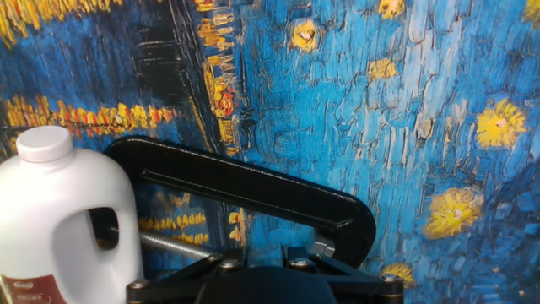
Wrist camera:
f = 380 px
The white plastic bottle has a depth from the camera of 314 mm.
